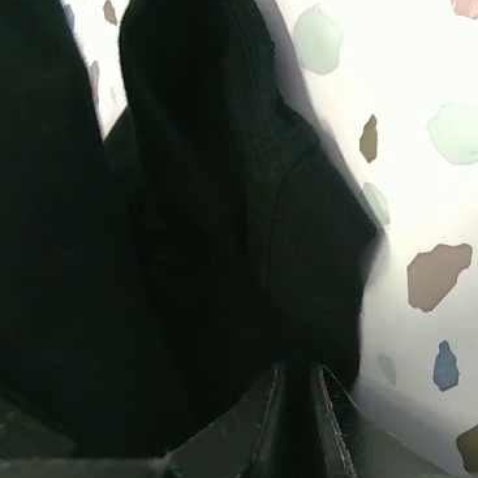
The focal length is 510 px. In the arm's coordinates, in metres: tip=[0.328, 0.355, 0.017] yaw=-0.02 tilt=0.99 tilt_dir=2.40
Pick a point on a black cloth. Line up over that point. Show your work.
Black cloth: at (125, 278)
Spot straight below the gripper: (297, 377)
Offset right in the picture ≈ -0.018 m
Offset up in the picture ≈ 0.033 m
Picture right, in the arm's axes = (cos(yaw), sin(yaw)) = (cos(-0.02), sin(-0.02)) = (1.000, -0.020)
Picture up, in the arm's axes = (-sin(yaw), cos(yaw)) = (0.020, 1.000)
Move = offset right · picture right + offset up · picture up = -0.018 · (1.000, -0.020) + 0.033 · (0.020, 1.000) = (-0.017, 0.033) m
Goal = tip + move = (0.328, 0.355) + (-0.017, 0.033) = (0.311, 0.388) m
Distance to move = √((-0.017)² + 0.033²) = 0.037 m
Lined up before moving (within 0.02 m)? 0.037 ≥ 0.02, so no
